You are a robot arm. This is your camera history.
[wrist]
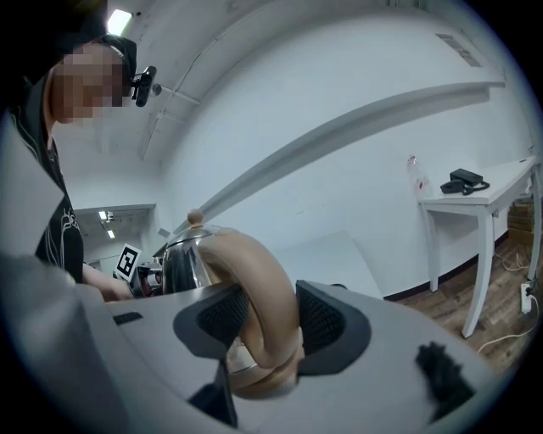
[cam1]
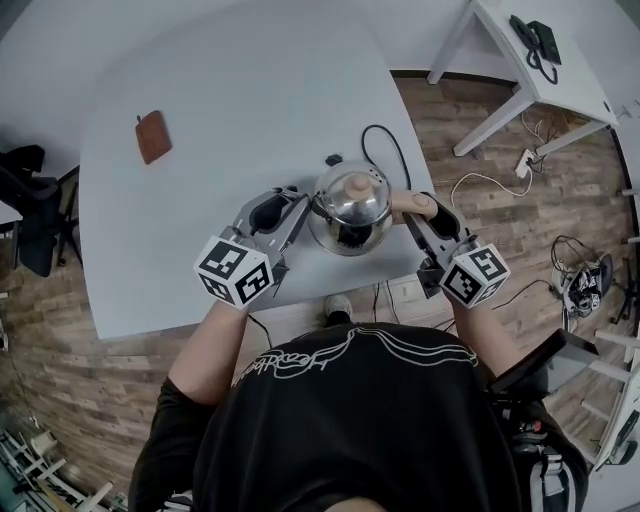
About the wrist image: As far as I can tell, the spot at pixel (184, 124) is one hundred sixty-one centimetres from the camera.
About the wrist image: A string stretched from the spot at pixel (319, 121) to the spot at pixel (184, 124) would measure two hundred seventeen centimetres.
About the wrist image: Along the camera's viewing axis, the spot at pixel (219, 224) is one hundred fifty centimetres out.
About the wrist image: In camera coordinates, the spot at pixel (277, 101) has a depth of eighty-seven centimetres.
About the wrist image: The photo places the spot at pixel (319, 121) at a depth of seventy-four centimetres.
